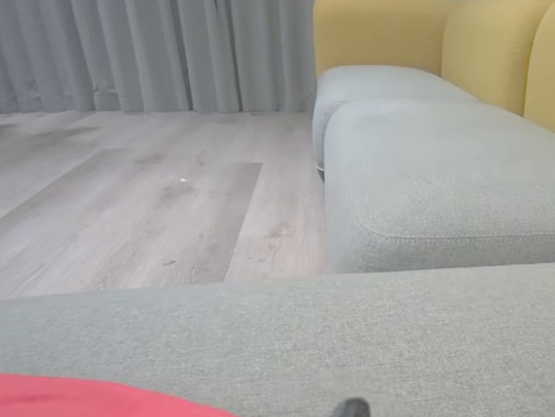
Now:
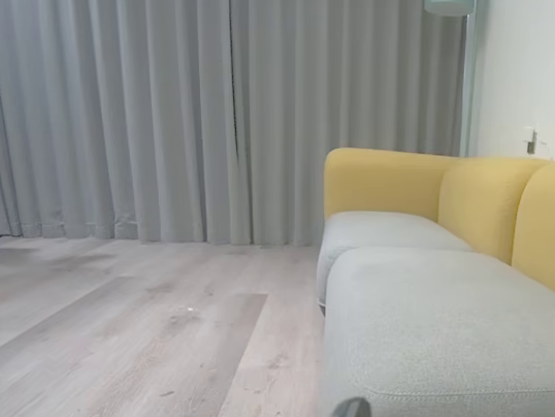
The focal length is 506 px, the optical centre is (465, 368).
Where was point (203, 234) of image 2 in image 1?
[188, 102]
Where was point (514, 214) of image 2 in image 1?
[526, 58]
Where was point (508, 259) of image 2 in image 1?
[519, 110]
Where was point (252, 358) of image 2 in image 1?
[252, 227]
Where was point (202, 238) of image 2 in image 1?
[188, 107]
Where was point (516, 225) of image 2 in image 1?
[528, 72]
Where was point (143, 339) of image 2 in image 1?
[138, 210]
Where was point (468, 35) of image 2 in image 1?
out of view
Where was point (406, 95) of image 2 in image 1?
out of view
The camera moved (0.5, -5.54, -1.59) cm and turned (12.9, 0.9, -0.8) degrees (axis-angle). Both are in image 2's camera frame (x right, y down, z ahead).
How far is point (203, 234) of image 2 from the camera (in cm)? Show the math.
Same point in image 1: (188, 102)
Lens distortion: too large to triangulate
Depth by eye ≈ 338.7 cm
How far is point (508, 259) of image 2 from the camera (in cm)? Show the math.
Same point in image 1: (519, 110)
Lens distortion: small
Corrected for the turn = (519, 110) rotated by (-12.9, -0.9, 0.8) degrees = (509, 242)
Shift in y = 242 − 259 = -17 px
Pixels from centre = 242 − 368 = -126 px
Depth = (focal length × move down − pixels from centre × move ahead) / shift = (506 × (-5.54) − (-126) × (-1.59)) / (-17) = (-2803.24 − 200.34) / (-17) = -3003.58 / (-17) = 176.7 cm
